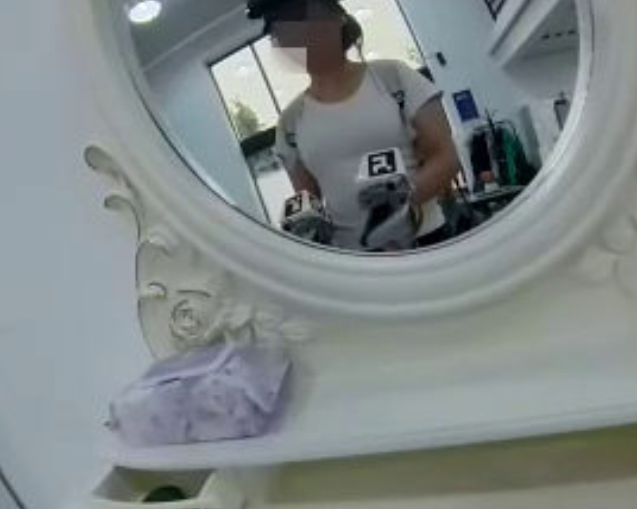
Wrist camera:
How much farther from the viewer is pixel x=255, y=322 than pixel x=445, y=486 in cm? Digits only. 8.9
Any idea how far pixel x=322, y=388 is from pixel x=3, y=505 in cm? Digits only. 109.4
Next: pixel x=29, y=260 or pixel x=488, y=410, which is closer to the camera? pixel x=488, y=410
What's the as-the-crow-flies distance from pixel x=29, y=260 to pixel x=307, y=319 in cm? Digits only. 46.1
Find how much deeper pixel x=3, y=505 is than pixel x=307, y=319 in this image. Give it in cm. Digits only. 25.0
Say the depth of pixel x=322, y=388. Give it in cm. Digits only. 33.6
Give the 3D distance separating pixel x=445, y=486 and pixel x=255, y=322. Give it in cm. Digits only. 23.9
